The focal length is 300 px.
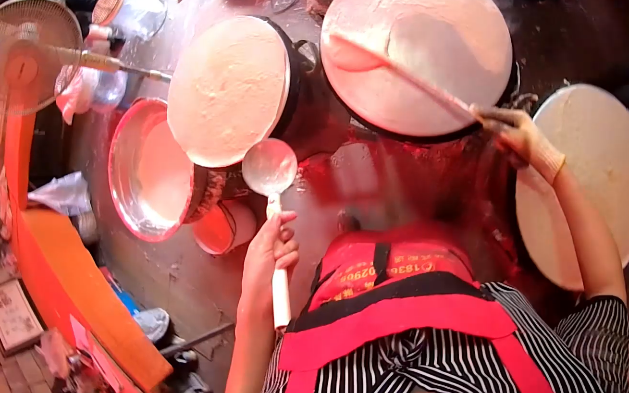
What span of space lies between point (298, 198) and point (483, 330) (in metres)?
1.313

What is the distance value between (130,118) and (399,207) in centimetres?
124.9

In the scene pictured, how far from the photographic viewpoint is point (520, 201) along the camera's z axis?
425mm

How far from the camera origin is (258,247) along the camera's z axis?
389 mm

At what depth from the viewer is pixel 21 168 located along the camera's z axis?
1.523 m

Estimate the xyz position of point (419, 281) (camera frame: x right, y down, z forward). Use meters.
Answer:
(0.111, 0.090, 0.289)

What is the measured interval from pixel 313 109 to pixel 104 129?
235.6 centimetres

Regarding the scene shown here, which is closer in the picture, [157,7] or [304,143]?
[304,143]

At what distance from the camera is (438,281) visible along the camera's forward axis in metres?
0.286

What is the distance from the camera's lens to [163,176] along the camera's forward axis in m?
1.073

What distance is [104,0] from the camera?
1327mm

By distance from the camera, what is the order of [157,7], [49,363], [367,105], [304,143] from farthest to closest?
[157,7] → [49,363] → [304,143] → [367,105]

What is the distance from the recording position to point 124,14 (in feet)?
5.222

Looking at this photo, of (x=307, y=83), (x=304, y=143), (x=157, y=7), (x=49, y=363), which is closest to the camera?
(x=307, y=83)

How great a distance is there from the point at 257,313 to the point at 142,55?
2392 mm

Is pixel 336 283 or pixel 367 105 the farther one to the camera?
pixel 367 105

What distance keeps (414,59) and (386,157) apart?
0.885 metres

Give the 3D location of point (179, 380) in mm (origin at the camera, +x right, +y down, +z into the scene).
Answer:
(-1037, 1467, 1826)

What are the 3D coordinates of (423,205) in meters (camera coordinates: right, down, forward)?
(0.508, 0.044, 1.316)

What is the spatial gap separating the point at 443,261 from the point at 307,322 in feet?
0.844

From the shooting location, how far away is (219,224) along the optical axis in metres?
1.364

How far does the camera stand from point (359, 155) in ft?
4.570
